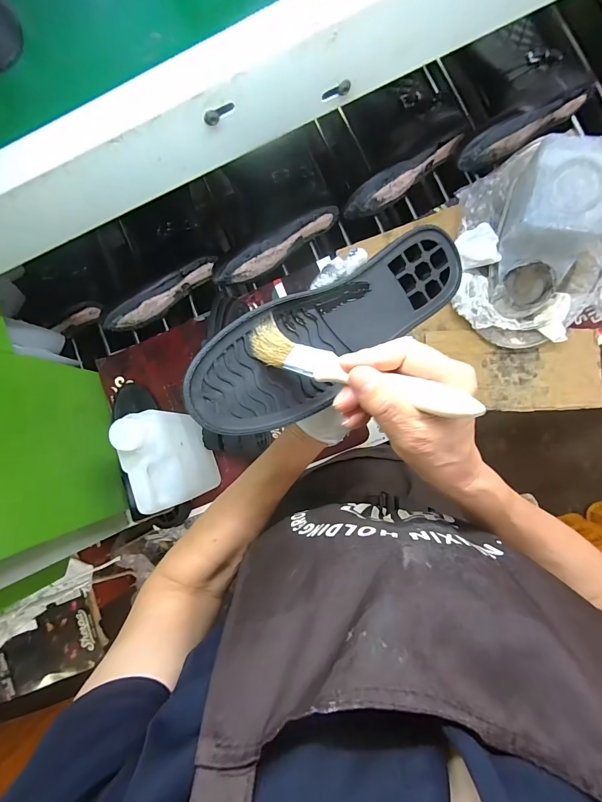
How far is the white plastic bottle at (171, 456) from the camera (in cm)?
49.2
